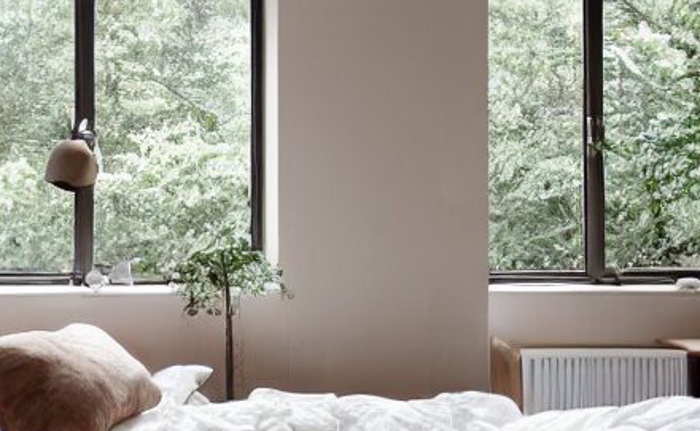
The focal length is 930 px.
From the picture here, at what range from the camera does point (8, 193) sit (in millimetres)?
4225

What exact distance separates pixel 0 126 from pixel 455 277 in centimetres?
220

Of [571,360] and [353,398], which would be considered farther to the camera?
[571,360]

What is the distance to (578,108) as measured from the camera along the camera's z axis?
4499 millimetres

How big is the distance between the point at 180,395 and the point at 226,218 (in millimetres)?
1386

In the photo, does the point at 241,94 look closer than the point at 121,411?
No

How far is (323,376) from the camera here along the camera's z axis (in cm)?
404

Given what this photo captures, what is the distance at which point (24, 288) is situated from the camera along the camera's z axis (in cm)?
402

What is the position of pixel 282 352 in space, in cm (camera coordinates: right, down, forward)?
(-29, 58, 403)

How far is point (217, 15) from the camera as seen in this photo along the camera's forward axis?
4.40m

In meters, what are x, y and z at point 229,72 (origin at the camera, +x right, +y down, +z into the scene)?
(-0.58, -0.69, 4.42)

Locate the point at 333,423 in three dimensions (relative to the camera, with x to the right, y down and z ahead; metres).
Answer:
(-0.05, 0.61, 2.80)

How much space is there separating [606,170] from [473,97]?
0.87 m

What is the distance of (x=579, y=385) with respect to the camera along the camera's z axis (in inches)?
159

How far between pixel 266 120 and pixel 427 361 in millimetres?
1326

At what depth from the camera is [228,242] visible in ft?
13.6

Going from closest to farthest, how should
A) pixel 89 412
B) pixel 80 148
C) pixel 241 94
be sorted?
pixel 89 412 < pixel 80 148 < pixel 241 94

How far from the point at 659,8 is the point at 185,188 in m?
2.40

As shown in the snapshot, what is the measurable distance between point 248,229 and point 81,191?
0.81 metres

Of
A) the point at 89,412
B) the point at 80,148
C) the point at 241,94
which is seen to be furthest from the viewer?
the point at 241,94

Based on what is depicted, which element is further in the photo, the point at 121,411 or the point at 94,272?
the point at 94,272

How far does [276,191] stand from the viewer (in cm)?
409

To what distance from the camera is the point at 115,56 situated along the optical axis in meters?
4.30
